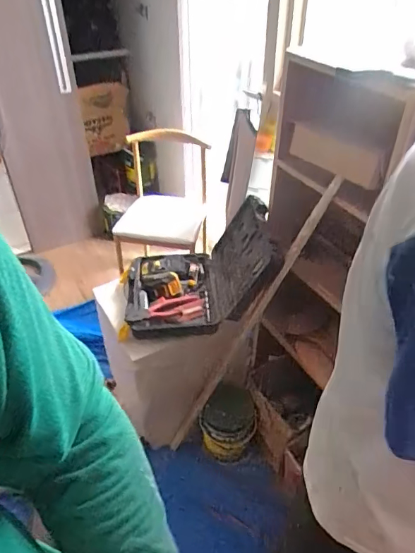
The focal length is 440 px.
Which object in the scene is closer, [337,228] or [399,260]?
[399,260]

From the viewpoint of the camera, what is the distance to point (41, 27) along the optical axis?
80.23 inches

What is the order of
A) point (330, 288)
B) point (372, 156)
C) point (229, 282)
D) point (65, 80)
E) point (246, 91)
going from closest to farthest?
point (372, 156) → point (330, 288) → point (229, 282) → point (246, 91) → point (65, 80)

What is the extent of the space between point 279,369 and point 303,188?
630 mm

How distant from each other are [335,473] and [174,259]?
985mm

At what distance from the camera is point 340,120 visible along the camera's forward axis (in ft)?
3.552

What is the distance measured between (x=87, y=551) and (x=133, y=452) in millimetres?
81

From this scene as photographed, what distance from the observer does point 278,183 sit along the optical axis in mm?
1287

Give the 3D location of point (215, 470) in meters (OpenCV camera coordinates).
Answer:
(0.027, 0.656, 1.487)

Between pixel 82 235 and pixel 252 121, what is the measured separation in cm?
114.8

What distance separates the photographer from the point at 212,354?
146.2 centimetres

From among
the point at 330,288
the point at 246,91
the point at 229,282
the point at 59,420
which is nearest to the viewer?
the point at 59,420

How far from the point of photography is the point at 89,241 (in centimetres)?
243.7

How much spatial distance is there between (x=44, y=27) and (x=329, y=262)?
1786 mm

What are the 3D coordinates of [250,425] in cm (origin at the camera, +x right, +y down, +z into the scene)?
(14.0, 48.9, 144.3)

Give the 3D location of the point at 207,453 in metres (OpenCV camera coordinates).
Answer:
(0.001, 0.610, 1.521)

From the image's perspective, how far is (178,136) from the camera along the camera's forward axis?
2039mm

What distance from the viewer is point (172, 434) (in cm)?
148.9

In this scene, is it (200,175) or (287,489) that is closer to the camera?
(287,489)

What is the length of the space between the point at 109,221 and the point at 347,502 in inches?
83.03

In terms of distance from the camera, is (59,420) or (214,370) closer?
(59,420)

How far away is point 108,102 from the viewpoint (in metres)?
2.418

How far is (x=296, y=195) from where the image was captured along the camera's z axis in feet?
4.097
